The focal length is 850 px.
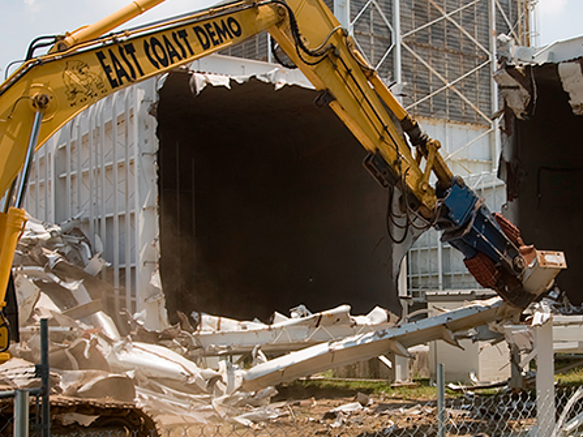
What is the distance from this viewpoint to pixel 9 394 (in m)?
4.77

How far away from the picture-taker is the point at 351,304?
17.2 metres

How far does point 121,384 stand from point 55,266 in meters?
5.45

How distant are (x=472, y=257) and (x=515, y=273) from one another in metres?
0.54

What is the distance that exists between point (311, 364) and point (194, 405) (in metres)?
1.60

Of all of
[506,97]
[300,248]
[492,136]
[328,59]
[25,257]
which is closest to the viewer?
[328,59]

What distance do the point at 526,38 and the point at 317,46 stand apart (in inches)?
1221

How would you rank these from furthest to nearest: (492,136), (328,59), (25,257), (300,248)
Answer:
(492,136)
(300,248)
(25,257)
(328,59)

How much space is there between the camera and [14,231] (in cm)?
655

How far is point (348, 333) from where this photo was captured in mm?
13113

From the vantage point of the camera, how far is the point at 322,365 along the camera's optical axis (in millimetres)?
10831

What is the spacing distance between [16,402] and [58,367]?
282 inches

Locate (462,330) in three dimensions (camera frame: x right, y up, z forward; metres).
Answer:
(2.21, -1.45, 10.95)

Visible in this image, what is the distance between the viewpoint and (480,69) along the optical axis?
36.6 m

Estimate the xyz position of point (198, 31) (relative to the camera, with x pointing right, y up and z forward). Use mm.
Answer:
(-905, 1831, 8424)

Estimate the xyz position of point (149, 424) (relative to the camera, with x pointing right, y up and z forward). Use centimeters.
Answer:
(-123, -179, 754)

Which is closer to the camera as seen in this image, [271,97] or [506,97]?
[506,97]

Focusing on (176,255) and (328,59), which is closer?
(328,59)

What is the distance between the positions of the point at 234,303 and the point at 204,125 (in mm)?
3705

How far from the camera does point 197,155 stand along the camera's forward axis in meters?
18.0

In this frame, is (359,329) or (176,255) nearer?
(359,329)

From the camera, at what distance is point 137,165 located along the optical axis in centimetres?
1362

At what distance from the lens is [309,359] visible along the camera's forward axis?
10630 mm
